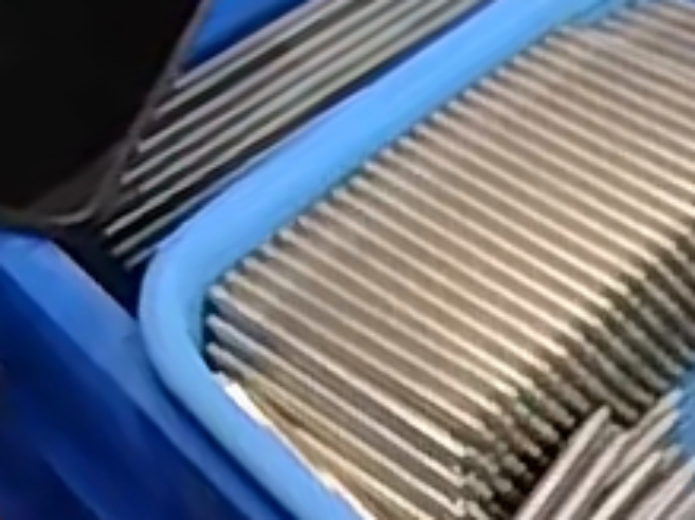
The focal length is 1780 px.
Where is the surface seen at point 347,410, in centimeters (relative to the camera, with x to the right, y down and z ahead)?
(0.0, 4.3, 50.6)

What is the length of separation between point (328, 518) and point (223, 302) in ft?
0.269

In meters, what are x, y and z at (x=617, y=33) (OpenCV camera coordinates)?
(0.094, -0.079, 0.613)

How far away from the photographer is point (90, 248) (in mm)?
527

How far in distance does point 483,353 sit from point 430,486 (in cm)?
4.4

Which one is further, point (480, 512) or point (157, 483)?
point (157, 483)

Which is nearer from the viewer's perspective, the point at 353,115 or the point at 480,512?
the point at 480,512

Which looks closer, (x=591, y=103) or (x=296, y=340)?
(x=296, y=340)

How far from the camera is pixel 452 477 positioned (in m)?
0.493

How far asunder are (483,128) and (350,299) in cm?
9.1

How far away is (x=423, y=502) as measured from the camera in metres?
0.492

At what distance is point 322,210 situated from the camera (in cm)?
54.2

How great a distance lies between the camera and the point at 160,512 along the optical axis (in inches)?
22.97

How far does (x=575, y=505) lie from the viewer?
512 mm

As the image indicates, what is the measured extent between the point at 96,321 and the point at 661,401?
179 millimetres

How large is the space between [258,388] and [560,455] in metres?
0.090

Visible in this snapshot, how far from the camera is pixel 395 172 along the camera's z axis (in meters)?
0.559

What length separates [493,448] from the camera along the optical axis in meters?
0.501

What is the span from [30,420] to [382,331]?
0.141m

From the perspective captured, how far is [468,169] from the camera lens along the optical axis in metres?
0.568

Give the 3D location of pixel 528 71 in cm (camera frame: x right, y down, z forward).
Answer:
(6.0, -6.3, 59.1)
